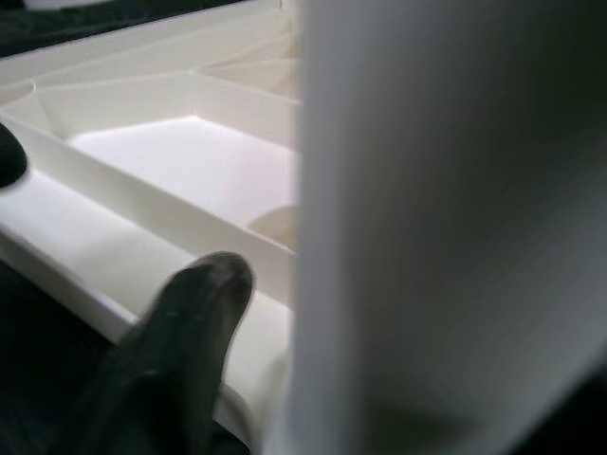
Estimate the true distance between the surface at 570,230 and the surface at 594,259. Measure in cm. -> 0.7
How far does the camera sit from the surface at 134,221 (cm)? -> 16.6
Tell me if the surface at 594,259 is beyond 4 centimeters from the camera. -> yes
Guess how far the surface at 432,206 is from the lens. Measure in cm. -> 7.6
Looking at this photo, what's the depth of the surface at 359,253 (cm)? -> 8.5
